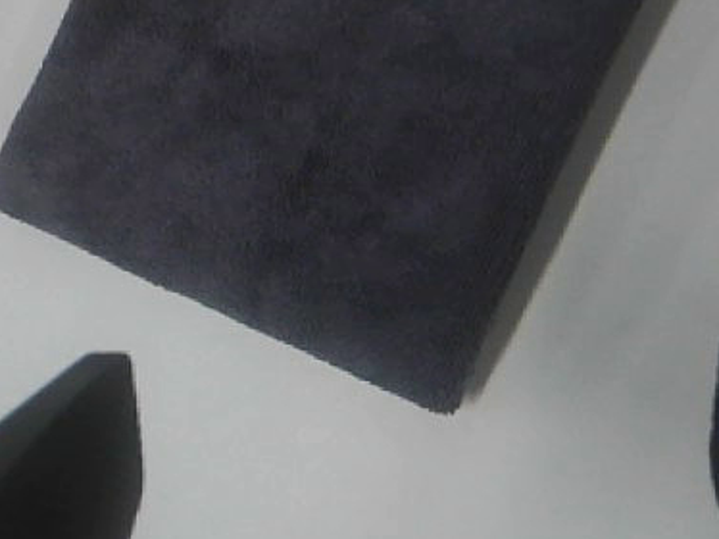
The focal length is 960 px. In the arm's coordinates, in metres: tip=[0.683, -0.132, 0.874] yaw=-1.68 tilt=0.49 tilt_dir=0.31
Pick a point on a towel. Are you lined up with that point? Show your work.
Towel: at (358, 62)
Spot straight below the gripper: (505, 327)
Error right in the image ≈ -0.035 m
Error up in the image ≈ 0.067 m
Image right, in the arm's axes = (cos(yaw), sin(yaw)) = (cos(-1.68), sin(-1.68)) = (-0.109, -0.994)
Image up, in the arm's axes = (-sin(yaw), cos(yaw)) = (0.994, -0.109)
Move = error right × image right + error up × image up = -0.035 × (-0.109, -0.994) + 0.067 × (0.994, -0.109) = (0.070, 0.027) m
New position = tip + move = (0.683, -0.132) + (0.070, 0.027) = (0.753, -0.105) m
Distance to move = √(0.070² + 0.027²) = 0.075 m
Lined up (within 0.02 m)? 0.075 ≥ 0.02, so no
